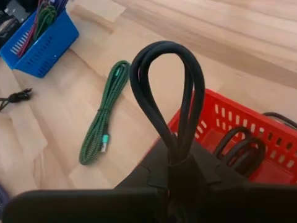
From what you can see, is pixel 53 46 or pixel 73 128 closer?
pixel 73 128

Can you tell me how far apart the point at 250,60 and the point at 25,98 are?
1.352 ft

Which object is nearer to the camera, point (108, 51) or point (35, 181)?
point (35, 181)

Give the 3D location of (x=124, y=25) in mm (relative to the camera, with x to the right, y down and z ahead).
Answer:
(-45, -161, 376)

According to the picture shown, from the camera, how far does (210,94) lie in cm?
17.0

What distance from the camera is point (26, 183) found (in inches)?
12.27

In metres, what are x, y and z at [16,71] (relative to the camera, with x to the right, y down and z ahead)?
(-0.316, -0.094, 0.488)

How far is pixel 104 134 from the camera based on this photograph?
10.91 inches

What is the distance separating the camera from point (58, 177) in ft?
0.942

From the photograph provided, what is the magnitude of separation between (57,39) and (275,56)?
377mm

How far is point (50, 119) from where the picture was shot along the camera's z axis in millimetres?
353

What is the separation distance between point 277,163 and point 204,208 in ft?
0.457

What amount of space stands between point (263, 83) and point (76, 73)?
12.11 inches

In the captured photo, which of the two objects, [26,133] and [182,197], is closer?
[182,197]

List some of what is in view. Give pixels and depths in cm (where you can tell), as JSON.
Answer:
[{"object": "looped black cable", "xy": [165, 93]}, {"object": "red basket", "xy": [280, 151], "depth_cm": 15.2}]

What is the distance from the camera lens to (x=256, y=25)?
0.821 feet

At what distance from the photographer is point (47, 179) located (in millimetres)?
295

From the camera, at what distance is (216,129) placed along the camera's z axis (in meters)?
0.203
